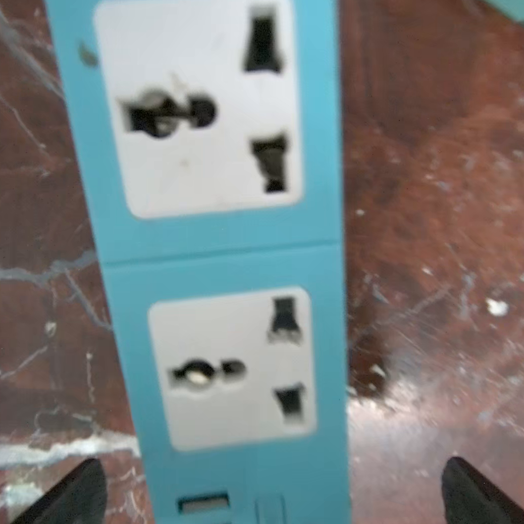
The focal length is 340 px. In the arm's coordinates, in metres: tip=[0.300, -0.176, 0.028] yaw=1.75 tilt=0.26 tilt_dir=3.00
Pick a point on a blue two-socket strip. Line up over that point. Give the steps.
Blue two-socket strip: pixel (226, 257)
Going straight down, the gripper lands at: (271, 481)
Gap right in the image ≈ -0.009 m
Gap up in the image ≈ 0.061 m
Image right, in the arm's axes = (cos(yaw), sin(yaw)) = (cos(1.75), sin(1.75)) = (-0.178, 0.984)
Image up, in the arm's axes = (-sin(yaw), cos(yaw)) = (-0.984, -0.178)
Move = gap right · image right + gap up · image up = -0.009 · (-0.178, 0.984) + 0.061 · (-0.984, -0.178) = (-0.058, -0.020) m
Target = tip + move = (0.300, -0.176) + (-0.058, -0.020) = (0.242, -0.196) m
Distance to move = √((-0.058)² + (-0.020)²) = 0.061 m
Already lined up (within 0.02 m)? 0.061 ≥ 0.02, so no
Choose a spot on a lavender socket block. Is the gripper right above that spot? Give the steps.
Lavender socket block: pixel (246, 408)
Going straight down, the gripper lands at: (271, 481)
Gap right in the image ≈ -0.006 m
Gap up in the image ≈ 0.028 m
Image right, in the arm's axes = (cos(yaw), sin(yaw)) = (cos(1.75), sin(1.75)) = (-0.178, 0.984)
Image up, in the arm's axes = (-sin(yaw), cos(yaw)) = (-0.984, -0.178)
Move = gap right · image right + gap up · image up = -0.006 · (-0.178, 0.984) + 0.028 · (-0.984, -0.178) = (-0.026, -0.011) m
Target = tip + move = (0.300, -0.176) + (-0.026, -0.011) = (0.274, -0.187) m
Distance to move = √((-0.026)² + (-0.011)²) = 0.028 m
Lined up (within 0.02 m)? 0.028 ≥ 0.02, so no
